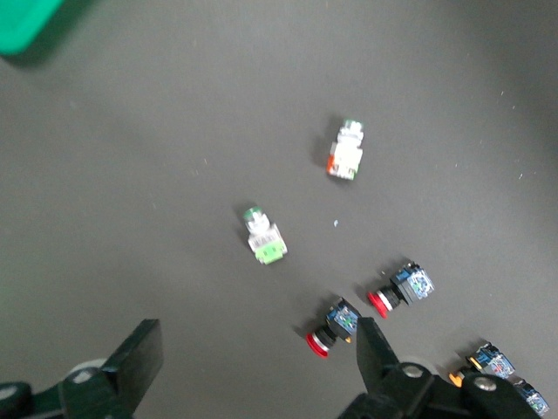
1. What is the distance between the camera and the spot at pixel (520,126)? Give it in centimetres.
Around 40.4 centimetres.
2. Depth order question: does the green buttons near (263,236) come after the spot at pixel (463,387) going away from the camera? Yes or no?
yes
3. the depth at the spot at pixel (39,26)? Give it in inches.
It's about 13.4 inches away.
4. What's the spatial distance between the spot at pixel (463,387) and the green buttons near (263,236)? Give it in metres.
I'd say 0.315 metres.
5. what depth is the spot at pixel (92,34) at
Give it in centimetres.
Somewhere near 37.1 centimetres.
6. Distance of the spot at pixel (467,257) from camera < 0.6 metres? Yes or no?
yes
